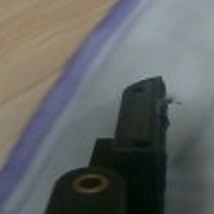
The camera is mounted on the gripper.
1. Estimate the depth separation of point (50, 43) relative to point (186, 186). A rough figure will do. Tell me briefly.
Roughly 2 cm.
2. Estimate the depth separation of point (111, 0) relative to point (179, 146). A rough figure will do. Tell me briefly.
Roughly 2 cm.
3. the camera and the purple hem at (61, 102) less than 7 cm apart?
Nope.
4. Distance of point (207, 61) from the lens? A rough figure will do. Tell me briefly.
It's roughly 13 cm from the lens.
5. Point (108, 83) — depth? A rough figure will do. Tell me briefly.
Around 13 cm.
